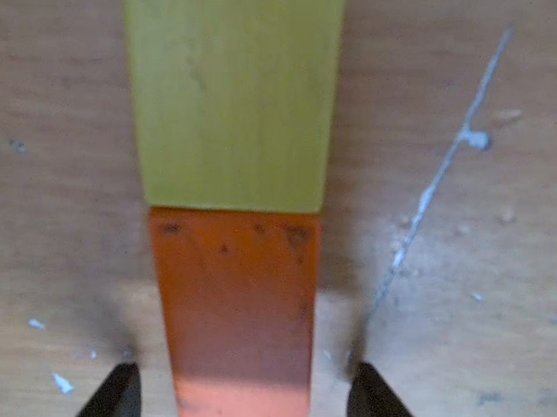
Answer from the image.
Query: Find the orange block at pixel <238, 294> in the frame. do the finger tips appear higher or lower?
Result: lower
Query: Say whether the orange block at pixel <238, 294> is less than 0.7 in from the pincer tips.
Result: no
